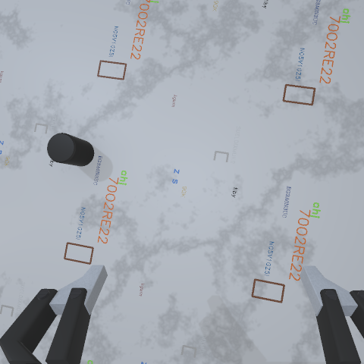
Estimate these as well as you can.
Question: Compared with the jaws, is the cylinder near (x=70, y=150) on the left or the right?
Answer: left

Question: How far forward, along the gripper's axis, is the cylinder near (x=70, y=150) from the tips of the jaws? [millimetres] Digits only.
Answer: 86

